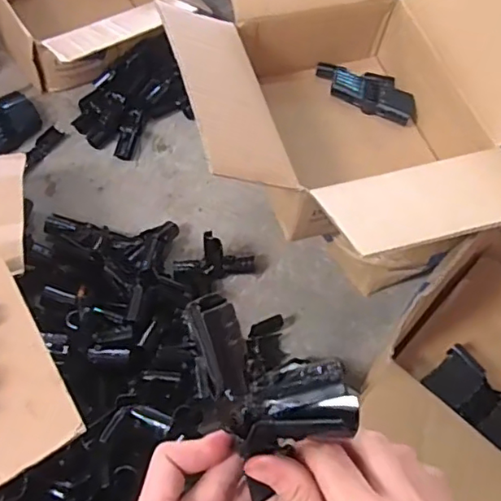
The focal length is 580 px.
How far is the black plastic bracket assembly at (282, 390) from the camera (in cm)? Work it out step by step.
Opposite edges: (214, 294), (268, 454)
True size ≈ 9.6 cm
Size in pixels = √((268 − 214)² + (454 − 294)²) = 169 px
Depth = focal length × true size ÷ size in pixels = 580 × 9.6 ÷ 169 = 32.9 cm
